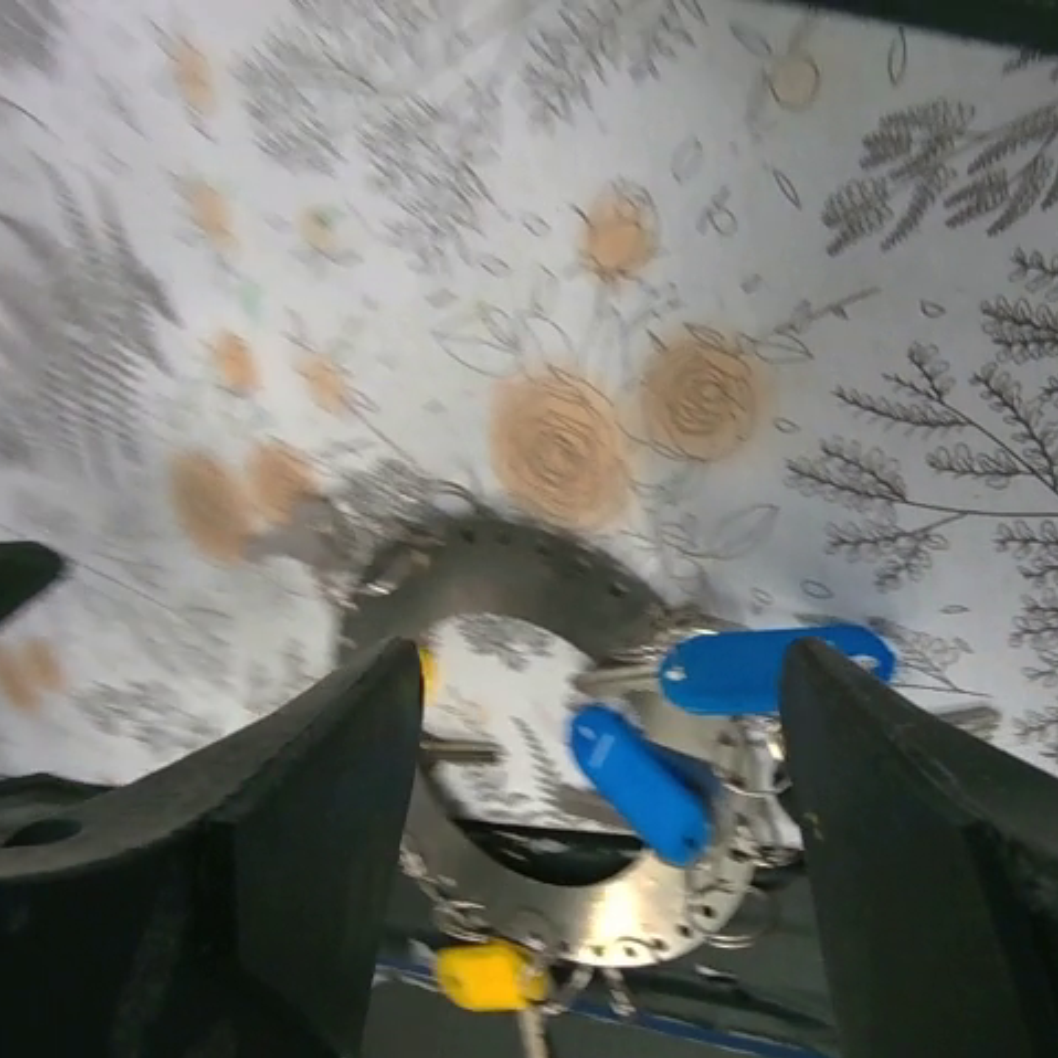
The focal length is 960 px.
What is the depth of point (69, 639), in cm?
40.3
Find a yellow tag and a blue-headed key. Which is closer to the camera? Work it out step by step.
Yellow tag: pixel (489, 977), depth ≈ 31.1 cm
Blue-headed key: pixel (657, 805), depth ≈ 24.3 cm
Depths: 24.3 < 31.1
Closer: blue-headed key
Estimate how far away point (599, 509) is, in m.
0.232
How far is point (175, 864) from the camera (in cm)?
6.9
